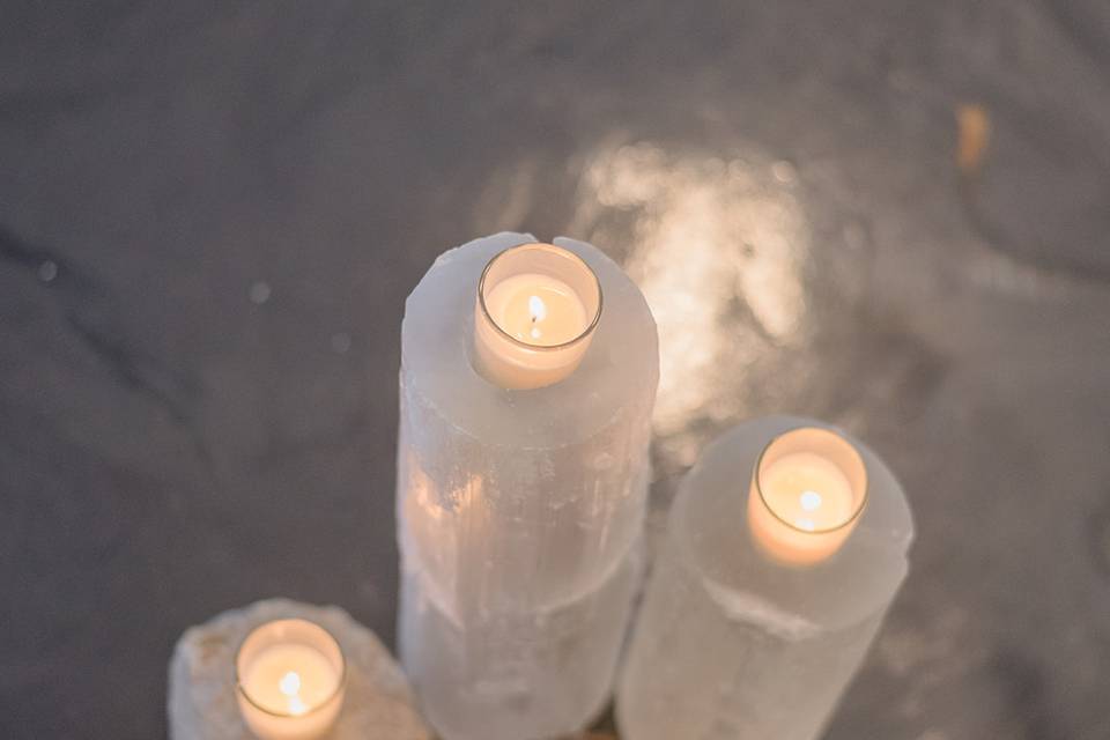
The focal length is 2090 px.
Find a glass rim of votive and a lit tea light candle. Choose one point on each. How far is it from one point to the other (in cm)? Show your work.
Glass rim of votive: pixel (555, 251), depth ≈ 80.8 cm
Lit tea light candle: pixel (534, 316), depth ≈ 81.1 cm
Difference across the image ≈ 2.6 cm
Depth difference = 81.1 - 80.8 = 0.3 cm
Total distance = √(difference across the image² + depth difference²) = √(2.6² + 0.3²) = 2.6 cm
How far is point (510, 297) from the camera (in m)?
0.812
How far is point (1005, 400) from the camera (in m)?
1.145
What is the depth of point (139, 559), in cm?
107.0
